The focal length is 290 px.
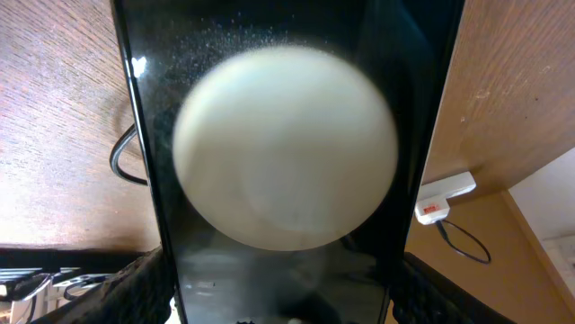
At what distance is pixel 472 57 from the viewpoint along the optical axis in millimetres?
190

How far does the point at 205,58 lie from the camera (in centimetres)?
6.5

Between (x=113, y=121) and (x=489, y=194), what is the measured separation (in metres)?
0.910

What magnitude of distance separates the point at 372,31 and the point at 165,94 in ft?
0.161

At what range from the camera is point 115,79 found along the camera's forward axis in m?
0.138

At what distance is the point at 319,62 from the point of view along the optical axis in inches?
2.55

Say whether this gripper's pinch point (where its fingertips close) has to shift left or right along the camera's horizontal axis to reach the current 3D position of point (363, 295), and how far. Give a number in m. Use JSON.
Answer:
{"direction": "right", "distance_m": 0.026}

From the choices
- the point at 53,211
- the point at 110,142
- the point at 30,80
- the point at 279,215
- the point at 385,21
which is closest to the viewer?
the point at 385,21

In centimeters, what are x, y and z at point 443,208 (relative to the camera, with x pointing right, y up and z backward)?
(24.8, -7.4, -46.5)

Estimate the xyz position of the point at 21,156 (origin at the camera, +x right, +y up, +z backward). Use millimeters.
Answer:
(-160, 4, -173)

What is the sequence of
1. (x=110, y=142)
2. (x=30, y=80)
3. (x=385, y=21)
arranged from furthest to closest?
(x=110, y=142)
(x=30, y=80)
(x=385, y=21)

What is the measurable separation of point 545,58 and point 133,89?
0.897ft

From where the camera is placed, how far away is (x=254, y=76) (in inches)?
2.60

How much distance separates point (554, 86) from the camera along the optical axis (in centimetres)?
26.0

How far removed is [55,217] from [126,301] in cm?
26.4

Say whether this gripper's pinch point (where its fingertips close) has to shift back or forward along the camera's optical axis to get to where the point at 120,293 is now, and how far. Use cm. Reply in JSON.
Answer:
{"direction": "back", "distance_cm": 3.0}

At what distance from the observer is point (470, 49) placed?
0.182 m

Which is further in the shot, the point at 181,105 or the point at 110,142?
the point at 110,142

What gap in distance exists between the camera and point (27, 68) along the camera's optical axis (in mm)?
122

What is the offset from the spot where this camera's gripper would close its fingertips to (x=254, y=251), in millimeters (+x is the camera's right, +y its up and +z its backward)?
(-9, 7, 7)

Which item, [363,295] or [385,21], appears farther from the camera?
[363,295]

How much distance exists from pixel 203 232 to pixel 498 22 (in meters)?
0.194

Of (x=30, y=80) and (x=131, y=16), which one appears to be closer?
(x=131, y=16)

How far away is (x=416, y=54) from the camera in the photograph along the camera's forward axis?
0.211 feet

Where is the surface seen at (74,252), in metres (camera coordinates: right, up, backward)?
(-0.270, -0.113, -0.364)

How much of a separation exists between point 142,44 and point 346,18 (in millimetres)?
45

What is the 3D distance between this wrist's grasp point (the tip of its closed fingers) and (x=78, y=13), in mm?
118
